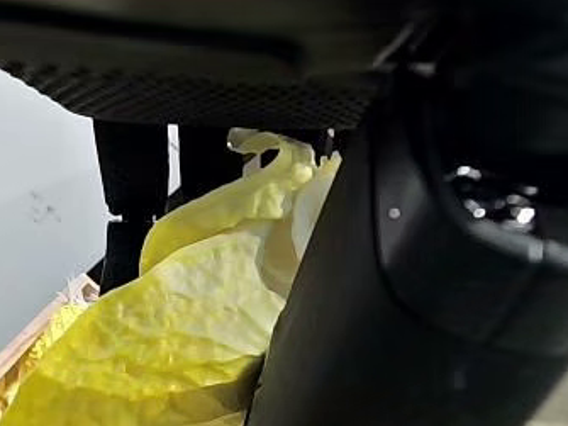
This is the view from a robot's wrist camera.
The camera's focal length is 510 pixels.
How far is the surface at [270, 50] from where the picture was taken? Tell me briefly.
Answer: The z-distance from the camera to the surface at [270, 50] is 59 mm.
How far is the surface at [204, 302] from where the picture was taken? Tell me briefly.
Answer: The z-distance from the camera to the surface at [204, 302] is 95 mm.
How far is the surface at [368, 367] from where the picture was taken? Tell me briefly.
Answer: The z-distance from the camera to the surface at [368, 367] is 64 mm.
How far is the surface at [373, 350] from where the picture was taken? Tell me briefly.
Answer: The z-distance from the camera to the surface at [373, 350] is 63 mm.
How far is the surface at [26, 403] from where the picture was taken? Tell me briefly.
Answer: The z-distance from the camera to the surface at [26, 403] is 94 mm.
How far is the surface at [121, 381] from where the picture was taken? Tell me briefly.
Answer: The z-distance from the camera to the surface at [121, 381] is 92 mm.
